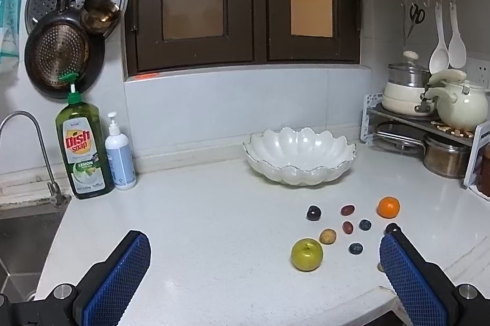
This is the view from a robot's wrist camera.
**Question:** What's the green apple at pixel (307,253)'s width?
**Answer:** Somewhere near 4.7 centimetres.

**Question:** How far off is the dish soap bottle at pixel (78,122) from whoever took this picture?
**Answer:** It's 51.5 centimetres away.

**Question:** So how far away from us is the white scalloped bowl at pixel (289,157) in this picture?
**Answer:** I'd estimate 78.3 centimetres.

